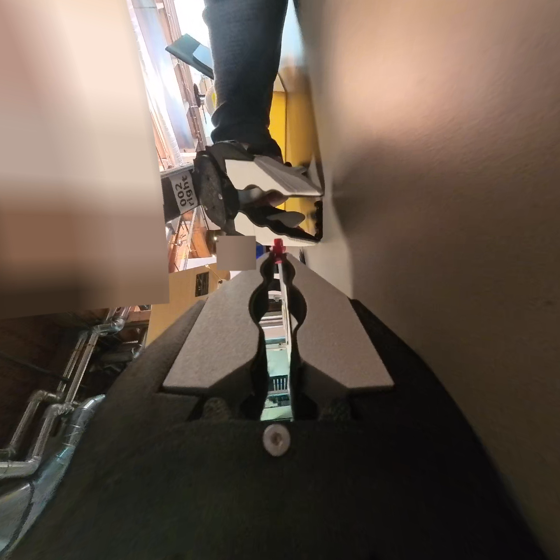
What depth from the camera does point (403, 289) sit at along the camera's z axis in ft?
0.268

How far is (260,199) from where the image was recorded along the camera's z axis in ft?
0.814

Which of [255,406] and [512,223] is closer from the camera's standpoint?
[512,223]

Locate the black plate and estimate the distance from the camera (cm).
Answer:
(317, 211), 19.0 cm

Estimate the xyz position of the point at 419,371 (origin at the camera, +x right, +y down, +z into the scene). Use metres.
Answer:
(0.041, 0.027, 0.069)

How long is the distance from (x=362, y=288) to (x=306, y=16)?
0.773 ft

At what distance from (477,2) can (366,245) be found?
0.239 ft

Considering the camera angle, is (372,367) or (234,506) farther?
(372,367)

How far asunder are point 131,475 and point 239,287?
0.069 metres

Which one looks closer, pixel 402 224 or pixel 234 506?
pixel 234 506

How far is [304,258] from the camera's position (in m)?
0.280

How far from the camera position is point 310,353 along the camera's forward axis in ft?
0.242

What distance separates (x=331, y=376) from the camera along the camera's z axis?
0.219 ft

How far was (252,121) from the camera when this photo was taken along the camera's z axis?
0.880ft

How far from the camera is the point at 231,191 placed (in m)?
0.241

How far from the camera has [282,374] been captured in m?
4.903

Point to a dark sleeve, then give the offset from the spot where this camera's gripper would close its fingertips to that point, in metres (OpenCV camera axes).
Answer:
(242, 75), offset (-0.042, -0.211, 0.108)

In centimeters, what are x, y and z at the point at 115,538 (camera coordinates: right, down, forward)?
(-2.7, 4.2, 3.8)

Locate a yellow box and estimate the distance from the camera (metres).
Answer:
(278, 121), 0.356 metres

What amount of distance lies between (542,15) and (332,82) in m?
0.128
